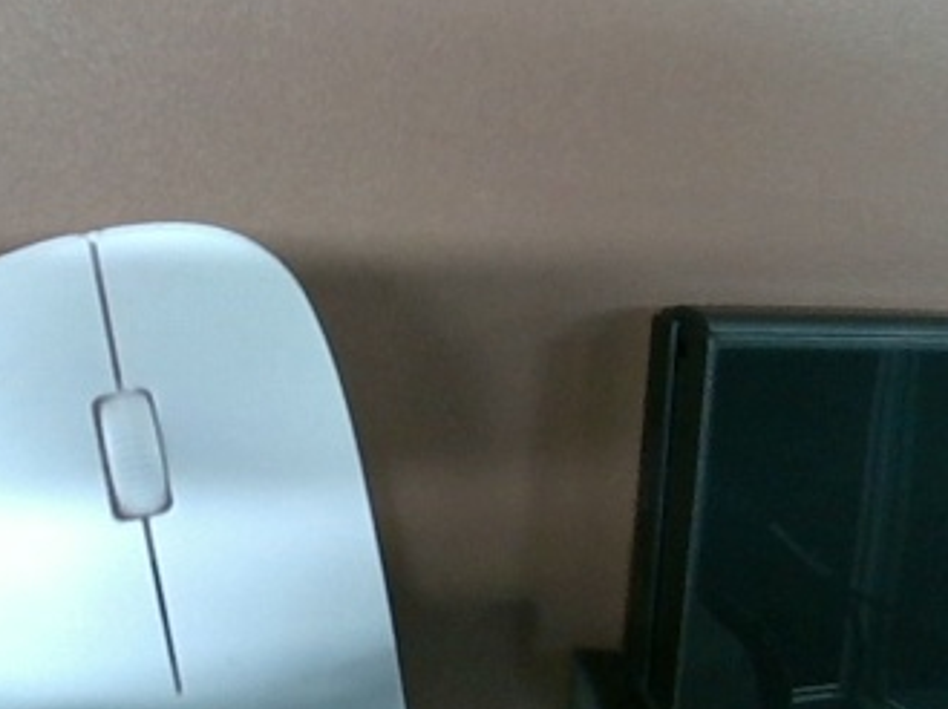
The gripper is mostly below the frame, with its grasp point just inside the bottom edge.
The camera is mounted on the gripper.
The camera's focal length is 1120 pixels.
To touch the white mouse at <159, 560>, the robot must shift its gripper 0.9 centimetres left, 2.6 centimetres up and 2.3 centimetres back.
